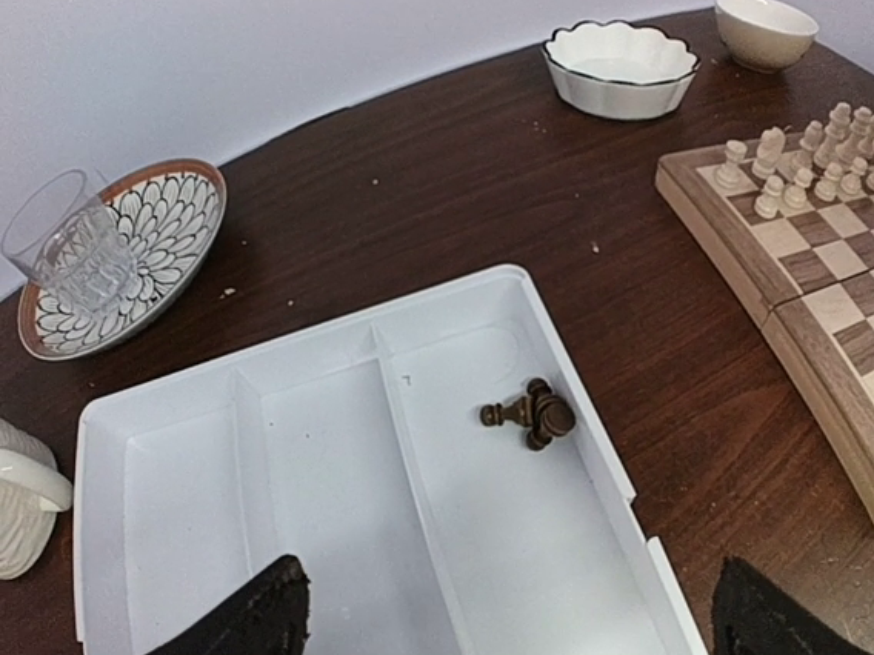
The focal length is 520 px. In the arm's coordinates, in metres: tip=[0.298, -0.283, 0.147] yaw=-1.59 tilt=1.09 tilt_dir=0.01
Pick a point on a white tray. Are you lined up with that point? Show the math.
White tray: at (459, 551)
Where the gripper would land if lowered straight down: (524, 634)
Error right in the picture ≈ -0.030 m
Error up in the picture ≈ 0.038 m
Picture right, in the arm's axes = (cos(yaw), sin(yaw)) = (cos(-1.59), sin(-1.59)) = (-0.019, -1.000)
Picture up, in the arm's axes = (-sin(yaw), cos(yaw)) = (1.000, -0.019)
Move = error right × picture right + error up × picture up = -0.030 × (-0.019, -1.000) + 0.038 × (1.000, -0.019) = (0.039, 0.029) m
Target = tip + move = (0.298, -0.283) + (0.039, 0.029) = (0.337, -0.254) m
Length of the move = √(0.039² + 0.029²) = 0.049 m
Lined up (within 0.02 m)? 0.049 ≥ 0.02, so no
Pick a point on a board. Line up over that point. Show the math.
Board: at (859, 286)
Where the gripper would land if lowered straight down: (524, 634)
Error right in the picture ≈ 0.208 m
Error up in the picture ≈ 0.169 m
Picture right, in the arm's axes = (cos(yaw), sin(yaw)) = (cos(-1.59), sin(-1.59)) = (-0.019, -1.000)
Picture up, in the arm's axes = (-sin(yaw), cos(yaw)) = (1.000, -0.019)
Move = error right × picture right + error up × picture up = 0.208 × (-0.019, -1.000) + 0.169 × (1.000, -0.019) = (0.165, -0.211) m
Target = tip + move = (0.298, -0.283) + (0.165, -0.211) = (0.463, -0.494) m
Length of the move = √(0.165² + (-0.211)²) = 0.268 m
Lined up to begin with (within 0.02 m)? 0.268 ≥ 0.02, so no
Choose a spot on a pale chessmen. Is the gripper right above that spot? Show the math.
Pale chessmen: at (730, 174)
Where the gripper would land if lowered straight down: (524, 634)
Error right in the picture ≈ 0.142 m
Error up in the picture ≈ 0.261 m
Picture right, in the arm's axes = (cos(yaw), sin(yaw)) = (cos(-1.59), sin(-1.59)) = (-0.019, -1.000)
Picture up, in the arm's axes = (-sin(yaw), cos(yaw)) = (1.000, -0.019)
Move = error right × picture right + error up × picture up = 0.142 × (-0.019, -1.000) + 0.261 × (1.000, -0.019) = (0.258, -0.147) m
Target = tip + move = (0.298, -0.283) + (0.258, -0.147) = (0.556, -0.430) m
Length of the move = √(0.258² + (-0.147)²) = 0.297 m
Lined up (within 0.02 m)? 0.297 ≥ 0.02, so no
